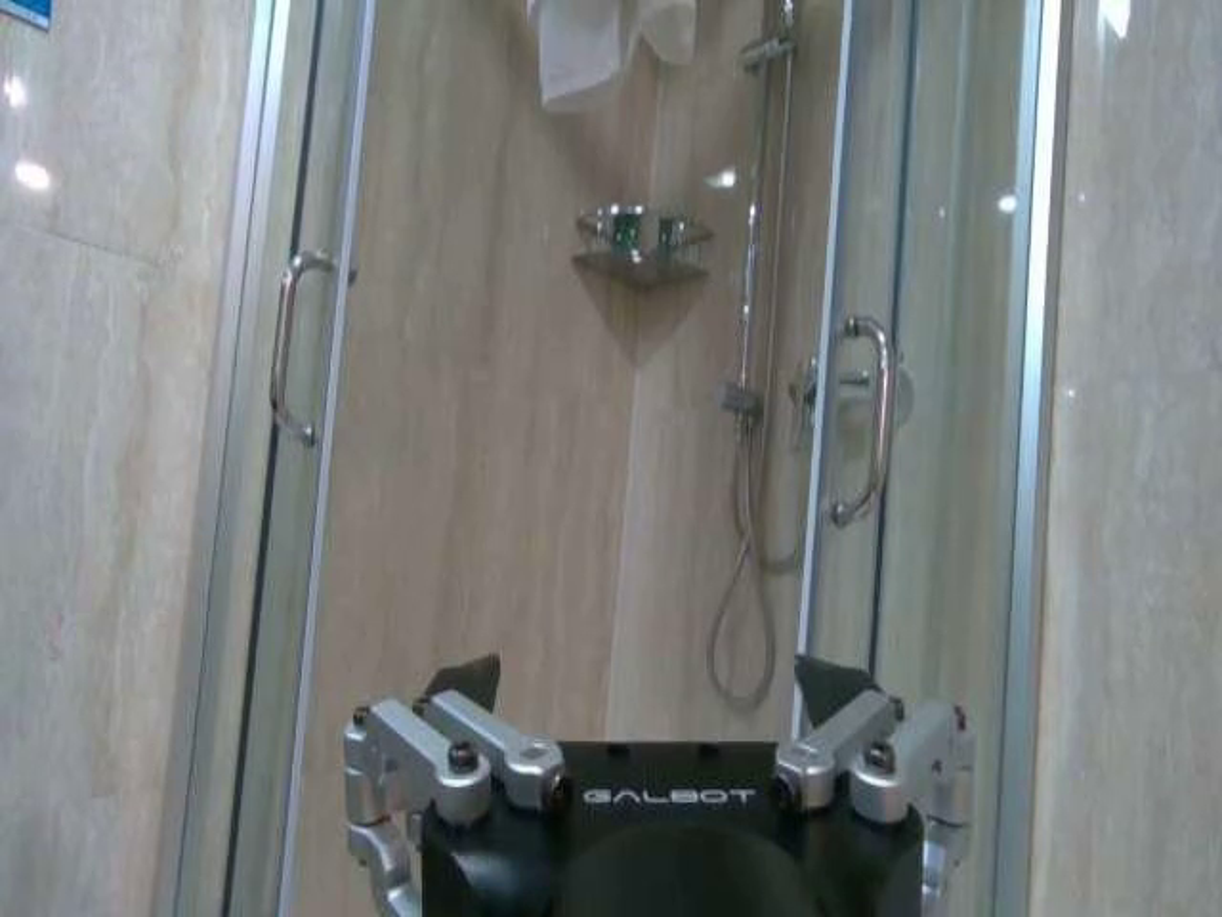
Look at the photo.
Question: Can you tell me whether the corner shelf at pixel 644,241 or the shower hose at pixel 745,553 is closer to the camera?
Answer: The shower hose sits closer.

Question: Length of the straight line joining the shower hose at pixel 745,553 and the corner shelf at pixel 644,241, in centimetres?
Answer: About 57.0 centimetres.

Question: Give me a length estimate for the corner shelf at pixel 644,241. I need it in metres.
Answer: I'd say 0.274 metres.

